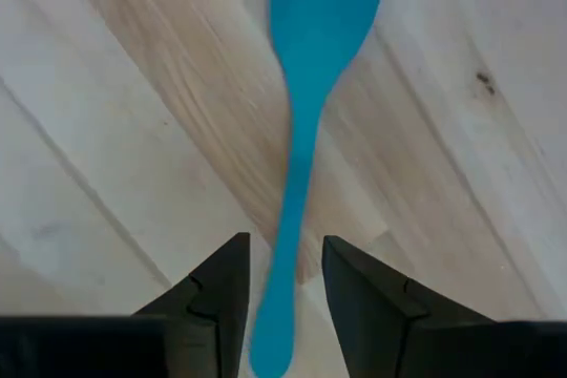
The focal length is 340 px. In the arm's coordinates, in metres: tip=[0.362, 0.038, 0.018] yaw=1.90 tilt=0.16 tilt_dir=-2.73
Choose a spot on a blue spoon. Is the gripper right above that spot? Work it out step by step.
Blue spoon: pixel (299, 158)
Where the gripper would land: (283, 224)
Gap right in the picture ≈ 0.005 m
Gap up in the picture ≈ 0.027 m
Picture right, in the arm's axes = (cos(yaw), sin(yaw)) = (cos(1.90), sin(1.90)) = (-0.323, 0.946)
Picture up, in the arm's axes = (-sin(yaw), cos(yaw)) = (-0.946, -0.323)
Move = gap right · picture right + gap up · picture up = 0.005 · (-0.323, 0.946) + 0.027 · (-0.946, -0.323) = (-0.027, -0.004) m
Goal = tip + move = (0.362, 0.038) + (-0.027, -0.004) = (0.335, 0.034) m
Distance to move = √((-0.027)² + (-0.004)²) = 0.027 m
Lined up (within 0.02 m)? 0.027 ≥ 0.02, so no
